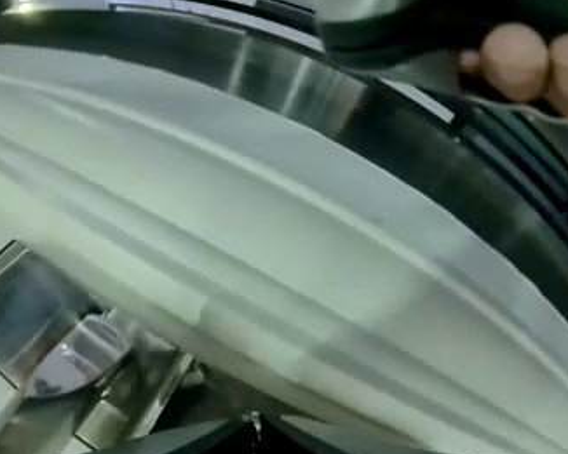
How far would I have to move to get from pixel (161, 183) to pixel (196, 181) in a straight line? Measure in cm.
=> 2.2 cm.
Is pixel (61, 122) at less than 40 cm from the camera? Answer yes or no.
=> Yes.
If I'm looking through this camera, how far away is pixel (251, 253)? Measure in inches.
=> 5.7 in.
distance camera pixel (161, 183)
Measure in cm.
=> 15.5 cm.
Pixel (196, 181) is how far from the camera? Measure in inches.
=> 6.5 in.
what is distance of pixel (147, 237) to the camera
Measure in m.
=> 0.132 m.
